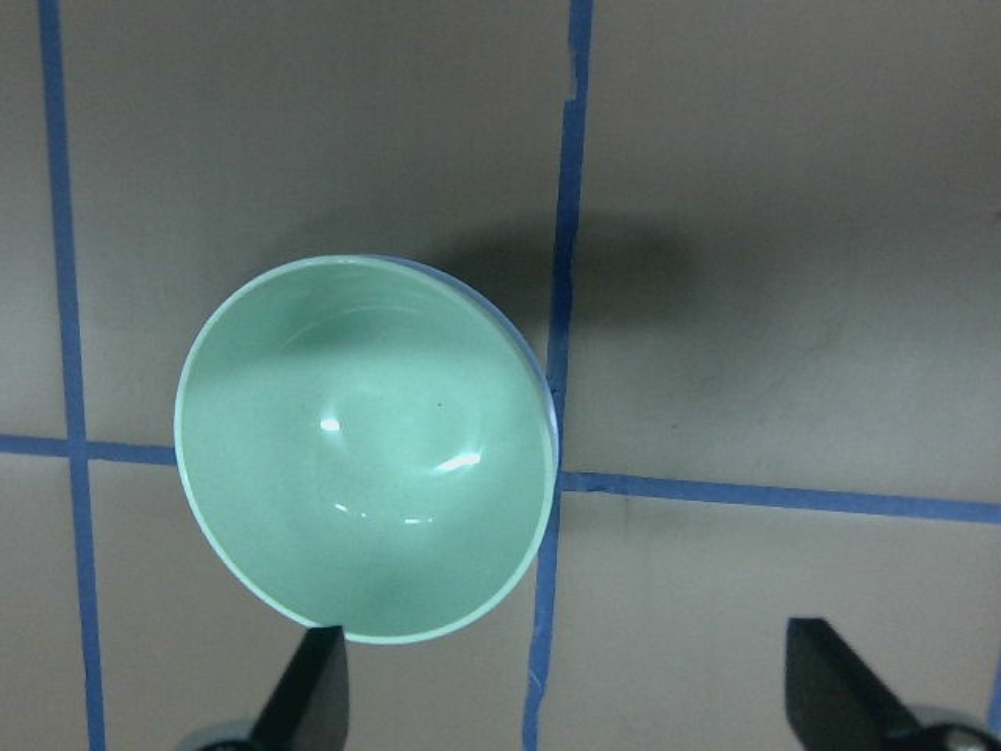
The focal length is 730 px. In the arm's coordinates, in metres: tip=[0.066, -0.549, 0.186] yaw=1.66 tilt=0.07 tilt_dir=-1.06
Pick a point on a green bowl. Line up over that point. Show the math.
Green bowl: pixel (363, 507)
Spot straight below the gripper: (557, 439)
Gap right in the picture ~ -0.092 m
Gap up in the picture ~ -0.027 m
Picture right, in the arm's axes = (cos(yaw), sin(yaw)) = (cos(1.66), sin(1.66)) = (-0.089, 0.996)
Picture up, in the arm's axes = (-sin(yaw), cos(yaw)) = (-0.996, -0.089)
Move = gap right * picture right + gap up * picture up = -0.092 * (-0.089, 0.996) + (-0.027) * (-0.996, -0.089) = (0.035, -0.089) m
Goal = tip + move = (0.066, -0.549) + (0.035, -0.089) = (0.101, -0.638) m
Length of the move = sqrt(0.035**2 + (-0.089)**2) = 0.096 m
Lined up to begin with (within 0.02 m)? 0.096 >= 0.02, so no
